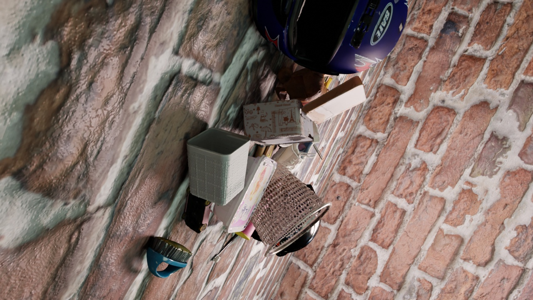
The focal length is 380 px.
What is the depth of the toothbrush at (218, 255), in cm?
119.7
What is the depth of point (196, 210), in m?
0.76
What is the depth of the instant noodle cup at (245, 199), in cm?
81.7
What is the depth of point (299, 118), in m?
0.80
